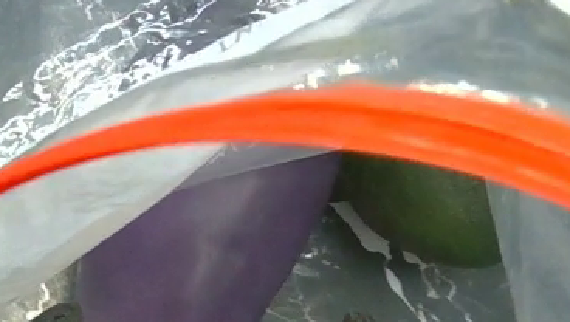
| depth reading for pixel 118,20 | 268 millimeters |
| Euclidean distance pixel 398,316 to pixel 13,17 | 188 millimeters |
| pixel 13,17 observed depth | 252 millimeters |
| viewer distance to pixel 250,315 | 188 millimeters |
| distance camera to pixel 76,106 | 247 millimeters |
| nearest to cam (pixel 186,294|pixel 352,276) | Pixel 186,294 |
| distance from camera to pixel 398,316 | 264 millimeters |
| range pixel 352,276 to pixel 76,106 | 124 millimeters |
